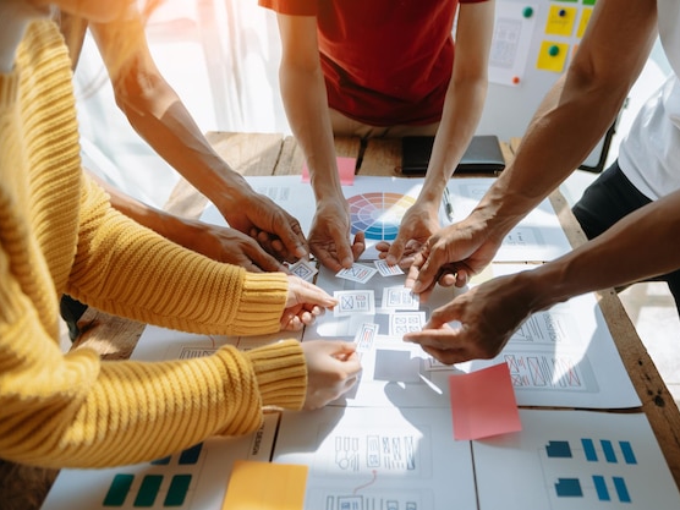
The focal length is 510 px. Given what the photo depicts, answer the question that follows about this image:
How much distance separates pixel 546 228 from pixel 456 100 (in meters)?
0.38

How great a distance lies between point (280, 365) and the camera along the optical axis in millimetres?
708

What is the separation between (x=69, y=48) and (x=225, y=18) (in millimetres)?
1477

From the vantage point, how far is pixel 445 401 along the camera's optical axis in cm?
75

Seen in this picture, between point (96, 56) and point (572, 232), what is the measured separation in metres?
1.82

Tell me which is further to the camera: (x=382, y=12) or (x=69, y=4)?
(x=382, y=12)

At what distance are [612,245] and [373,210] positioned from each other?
573mm

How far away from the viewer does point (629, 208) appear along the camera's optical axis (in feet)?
3.67

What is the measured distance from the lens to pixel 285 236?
1.05m

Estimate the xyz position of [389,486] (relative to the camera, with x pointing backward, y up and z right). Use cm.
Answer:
(-65, -29, 6)

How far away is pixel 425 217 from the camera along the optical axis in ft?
3.56

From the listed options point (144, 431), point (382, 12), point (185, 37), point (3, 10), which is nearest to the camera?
point (3, 10)

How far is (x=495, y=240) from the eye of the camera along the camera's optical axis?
39.5 inches

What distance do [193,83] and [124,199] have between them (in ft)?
4.44

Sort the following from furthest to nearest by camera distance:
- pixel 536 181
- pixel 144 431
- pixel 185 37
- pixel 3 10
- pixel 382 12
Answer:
pixel 185 37 > pixel 382 12 > pixel 536 181 > pixel 144 431 > pixel 3 10

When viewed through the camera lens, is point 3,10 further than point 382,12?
No

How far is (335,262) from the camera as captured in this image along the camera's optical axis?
103 cm

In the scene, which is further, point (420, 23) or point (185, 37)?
point (185, 37)

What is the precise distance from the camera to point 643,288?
6.72 feet

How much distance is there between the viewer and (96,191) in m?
0.83

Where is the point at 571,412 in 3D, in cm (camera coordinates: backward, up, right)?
(-73, -23, 33)

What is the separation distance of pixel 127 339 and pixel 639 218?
823 mm

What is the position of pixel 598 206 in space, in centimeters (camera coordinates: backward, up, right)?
(-120, 12, 62)
